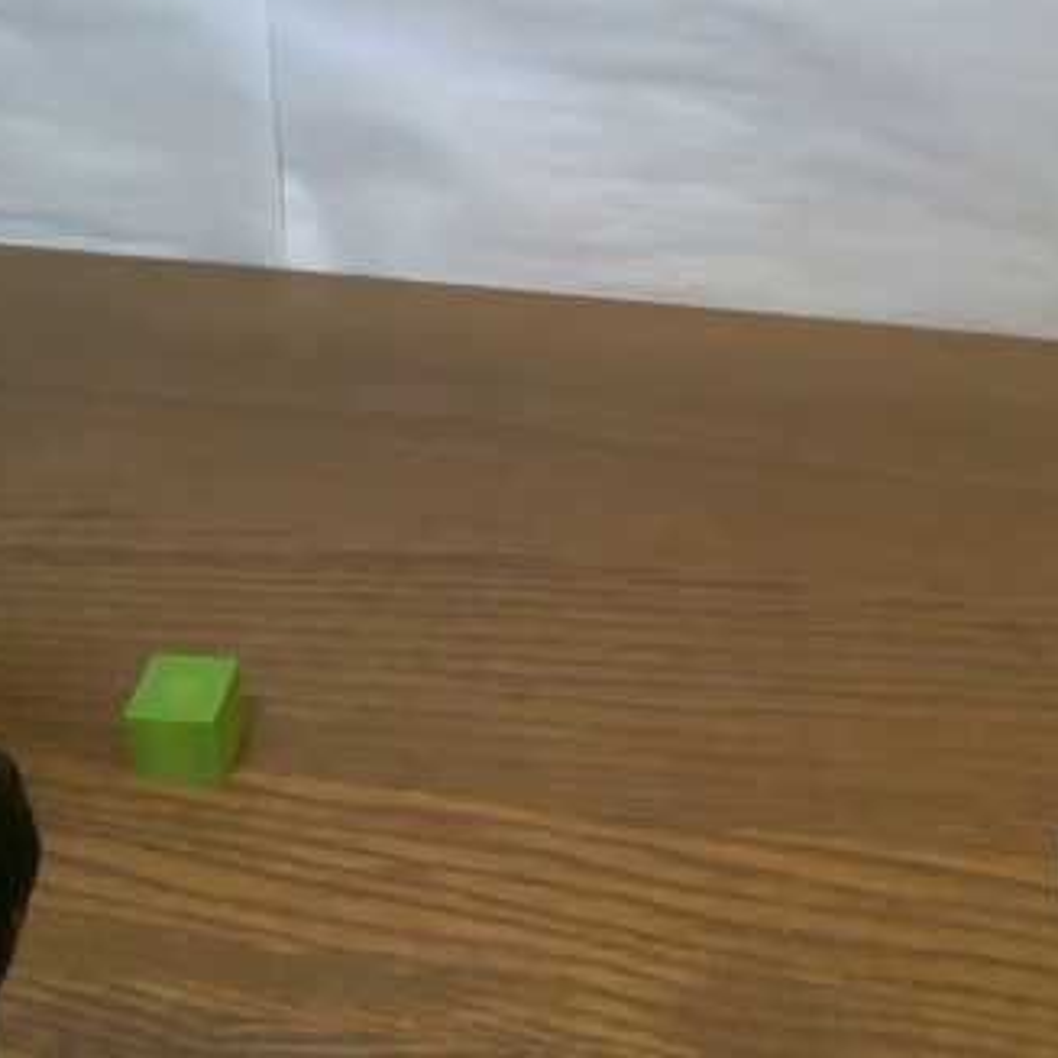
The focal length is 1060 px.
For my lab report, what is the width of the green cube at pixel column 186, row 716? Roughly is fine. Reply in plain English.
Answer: My estimate is 33 millimeters.
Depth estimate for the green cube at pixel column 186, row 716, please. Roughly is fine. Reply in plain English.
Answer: Somewhere near 307 millimeters.
